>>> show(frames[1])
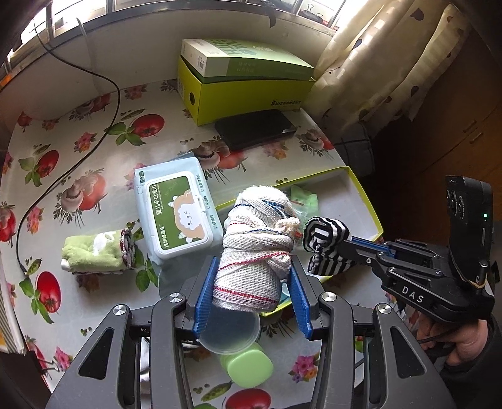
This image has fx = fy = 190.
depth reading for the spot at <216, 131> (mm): 343
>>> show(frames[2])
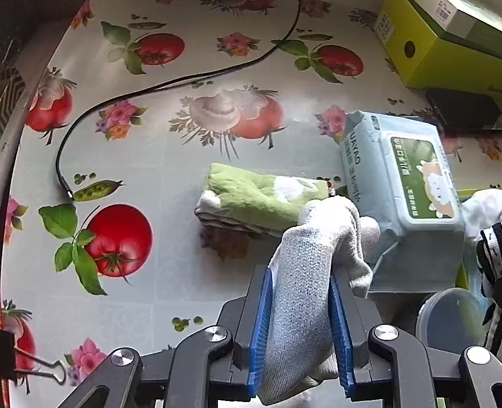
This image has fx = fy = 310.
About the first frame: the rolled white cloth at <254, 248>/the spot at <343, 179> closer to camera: rolled white cloth at <254, 248>
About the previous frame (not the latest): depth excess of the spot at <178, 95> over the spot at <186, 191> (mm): 151
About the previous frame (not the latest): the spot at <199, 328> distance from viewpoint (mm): 70
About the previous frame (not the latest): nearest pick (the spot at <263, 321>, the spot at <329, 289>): spot at <263, 321>
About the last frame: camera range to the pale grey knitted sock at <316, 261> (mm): 102
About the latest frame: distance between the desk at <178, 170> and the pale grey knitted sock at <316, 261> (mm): 216
